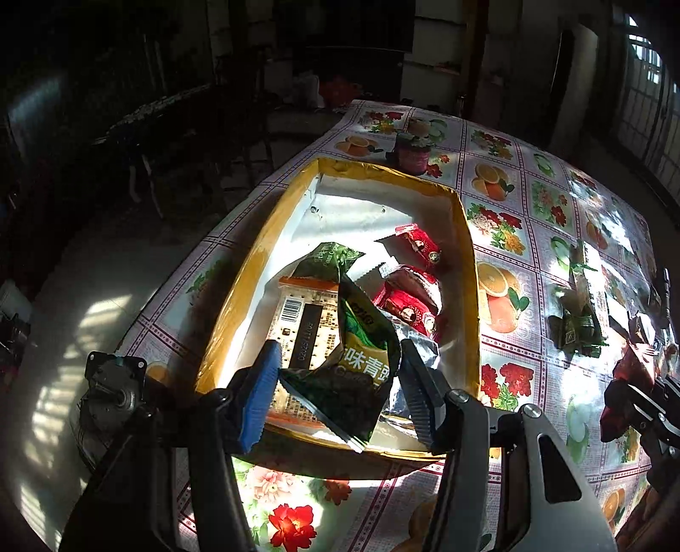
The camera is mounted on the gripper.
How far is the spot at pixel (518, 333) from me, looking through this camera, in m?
About 0.207m

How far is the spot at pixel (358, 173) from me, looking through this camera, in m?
About 0.305m

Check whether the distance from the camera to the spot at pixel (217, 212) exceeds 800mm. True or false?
True

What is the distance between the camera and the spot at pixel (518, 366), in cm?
About 18.8cm

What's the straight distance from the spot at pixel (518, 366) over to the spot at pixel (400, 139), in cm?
About 33.9cm

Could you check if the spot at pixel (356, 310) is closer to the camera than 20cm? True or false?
True

